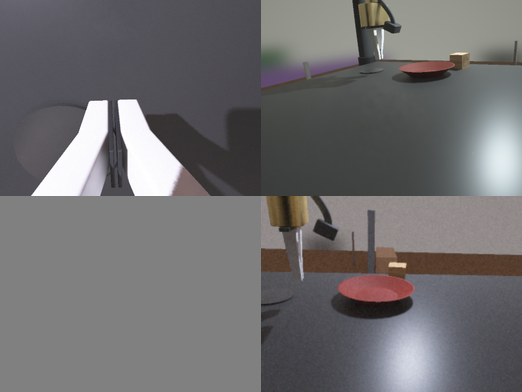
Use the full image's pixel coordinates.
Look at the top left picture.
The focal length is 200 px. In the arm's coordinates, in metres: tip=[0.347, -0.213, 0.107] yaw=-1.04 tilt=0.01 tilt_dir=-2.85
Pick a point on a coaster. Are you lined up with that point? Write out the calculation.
Coaster: pixel (48, 136)
Where the gripper would land: (111, 75)
Error right in the image ≈ -0.051 m
Error up in the image ≈ -0.048 m
Image right, in the arm's axes = (cos(yaw), sin(yaw)) = (cos(-1.04), sin(-1.04)) = (0.506, -0.862)
Image up, in the arm's axes = (-sin(yaw), cos(yaw)) = (0.862, 0.506)
Move = error right × image right + error up × image up = -0.051 × (0.506, -0.862) + (-0.048) × (0.862, 0.506) = (-0.067, 0.020) m
Goal = tip + move = (0.347, -0.213) + (-0.067, 0.020) = (0.280, -0.193) m
Distance to move = √((-0.067)² + 0.020²) = 0.070 m
Lined up (within 0.02 m)? 0.070 ≥ 0.02, so no
